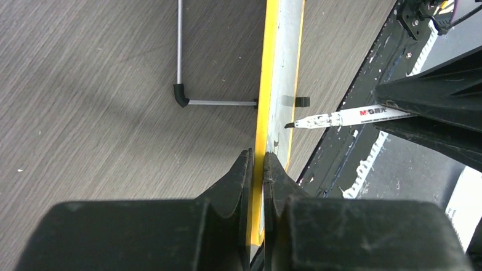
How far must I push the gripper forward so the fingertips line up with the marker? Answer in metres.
0.023 metres
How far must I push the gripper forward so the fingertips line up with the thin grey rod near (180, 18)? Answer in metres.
0.185 metres
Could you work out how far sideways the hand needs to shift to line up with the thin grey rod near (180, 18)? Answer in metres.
Left 0.083 metres
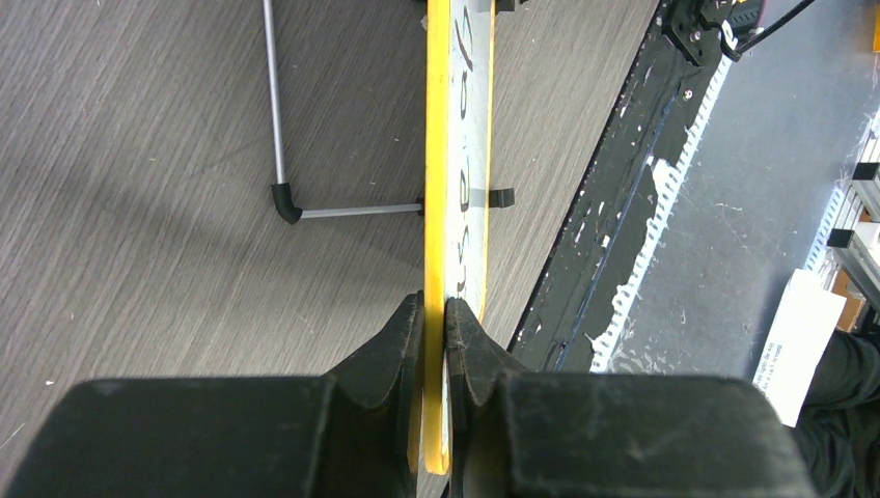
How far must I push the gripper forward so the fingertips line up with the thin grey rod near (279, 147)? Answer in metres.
0.140 metres
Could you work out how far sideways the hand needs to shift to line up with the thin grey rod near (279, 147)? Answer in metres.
Left 0.094 metres
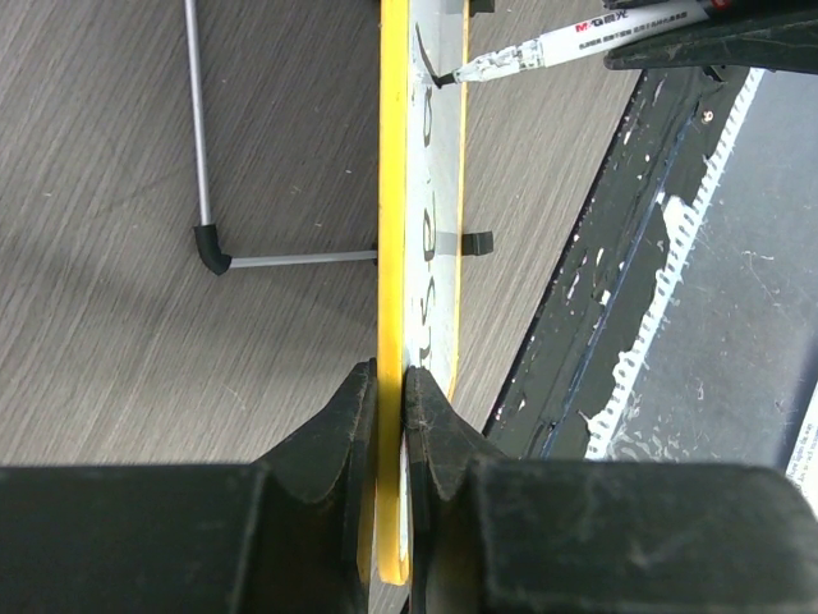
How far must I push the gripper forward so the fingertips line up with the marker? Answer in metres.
0.088 metres
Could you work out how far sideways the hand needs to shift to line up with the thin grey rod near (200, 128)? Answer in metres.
Left 0.093 metres
